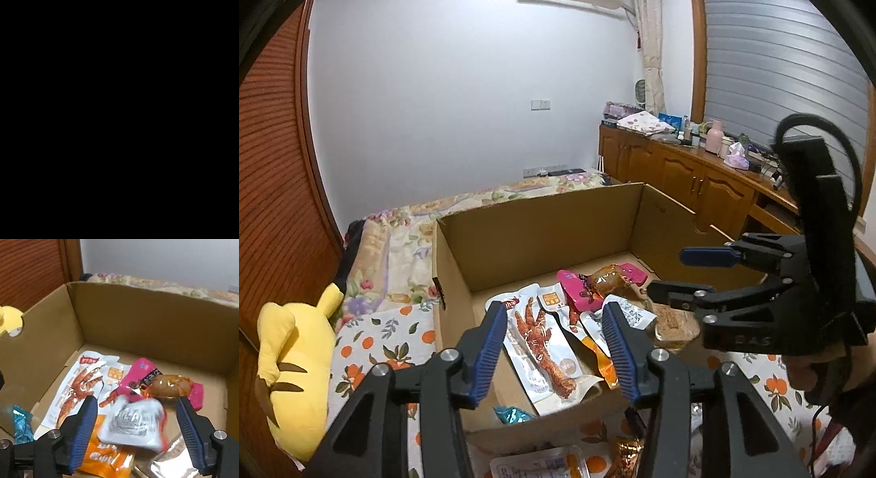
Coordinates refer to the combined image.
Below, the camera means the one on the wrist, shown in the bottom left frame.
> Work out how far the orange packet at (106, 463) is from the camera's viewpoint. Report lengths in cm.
~17.9 cm
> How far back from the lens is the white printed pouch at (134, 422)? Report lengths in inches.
~7.5 in
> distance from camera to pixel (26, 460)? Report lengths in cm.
~6.5 cm
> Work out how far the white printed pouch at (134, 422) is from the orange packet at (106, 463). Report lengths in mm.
~59 mm
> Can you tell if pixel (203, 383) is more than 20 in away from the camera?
Nope
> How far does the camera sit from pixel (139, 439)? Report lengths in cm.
~17.9 cm
